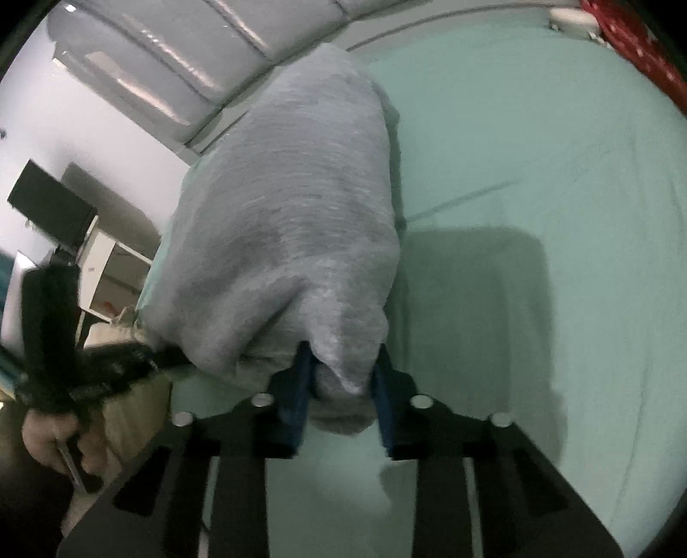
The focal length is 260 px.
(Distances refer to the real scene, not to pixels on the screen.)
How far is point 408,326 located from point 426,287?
2.5 centimetres

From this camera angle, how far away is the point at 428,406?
74 mm

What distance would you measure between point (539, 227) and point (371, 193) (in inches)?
3.94

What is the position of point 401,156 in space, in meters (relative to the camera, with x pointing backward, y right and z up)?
(-0.194, 0.052, 0.103)

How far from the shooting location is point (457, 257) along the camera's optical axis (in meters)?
0.145

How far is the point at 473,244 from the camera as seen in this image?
0.141 m

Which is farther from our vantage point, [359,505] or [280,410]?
[359,505]

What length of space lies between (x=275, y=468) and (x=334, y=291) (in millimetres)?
140

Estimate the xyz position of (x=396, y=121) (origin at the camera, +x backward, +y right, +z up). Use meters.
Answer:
(-0.216, 0.056, 0.154)

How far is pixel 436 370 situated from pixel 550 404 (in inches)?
2.54

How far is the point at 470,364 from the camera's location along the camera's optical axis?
0.117m

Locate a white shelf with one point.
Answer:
(107, 266)

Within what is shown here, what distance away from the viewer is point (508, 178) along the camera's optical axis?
0.447 feet

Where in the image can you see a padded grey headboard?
[180,60]

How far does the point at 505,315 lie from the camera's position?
0.381ft

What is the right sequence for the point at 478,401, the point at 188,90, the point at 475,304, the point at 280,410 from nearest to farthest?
the point at 280,410 < the point at 478,401 < the point at 475,304 < the point at 188,90

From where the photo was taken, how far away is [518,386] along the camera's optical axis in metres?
0.098

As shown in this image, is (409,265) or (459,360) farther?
(409,265)

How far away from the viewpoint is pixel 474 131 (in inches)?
6.42
